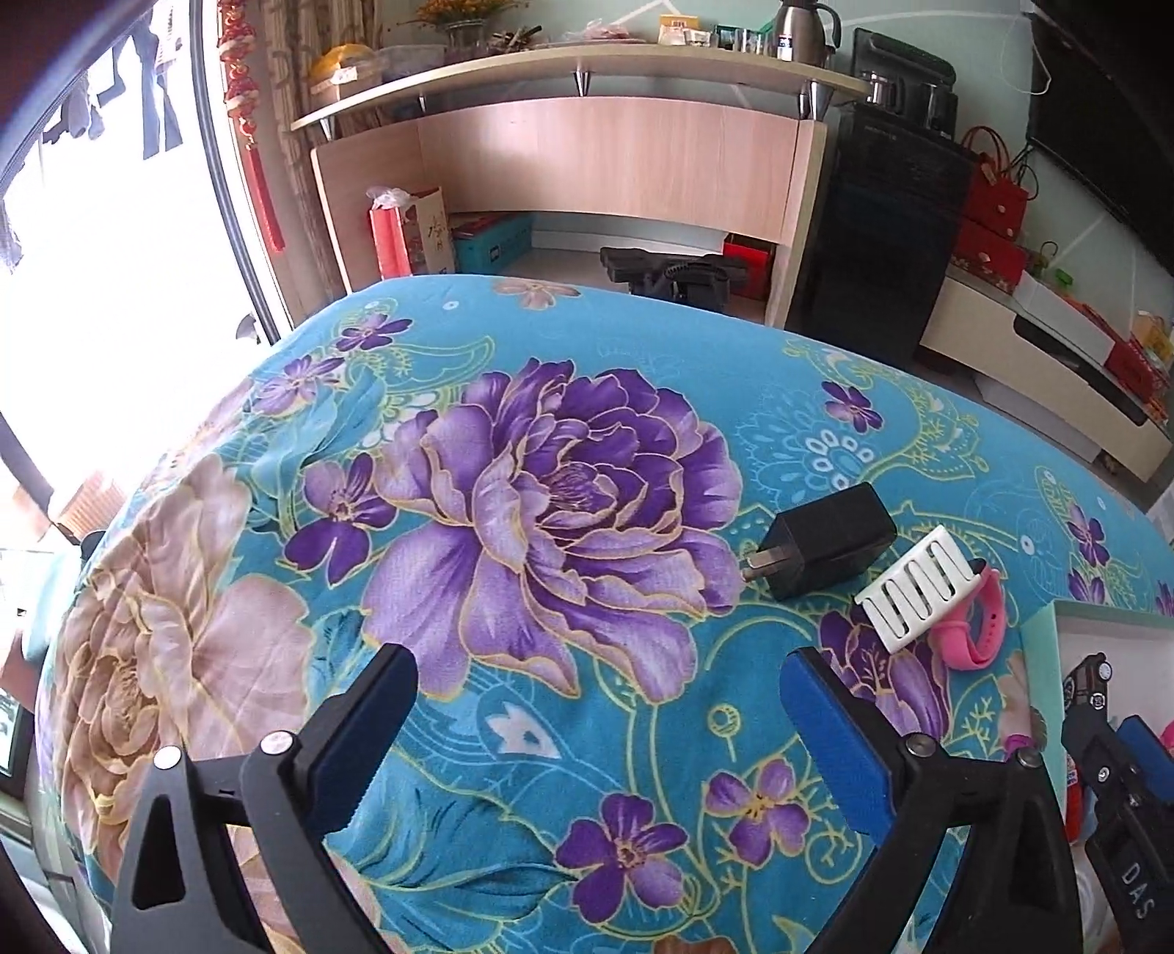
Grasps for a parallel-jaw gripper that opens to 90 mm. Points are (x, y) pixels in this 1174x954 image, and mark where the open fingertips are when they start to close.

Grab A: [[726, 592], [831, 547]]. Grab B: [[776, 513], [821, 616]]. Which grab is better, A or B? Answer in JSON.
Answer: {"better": "B", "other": "finger_hits_object"}

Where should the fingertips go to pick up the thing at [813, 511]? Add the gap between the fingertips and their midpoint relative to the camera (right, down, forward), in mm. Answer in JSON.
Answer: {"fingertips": [[786, 499], [837, 622]], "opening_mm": 66, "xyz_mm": [96, 17, 184]}

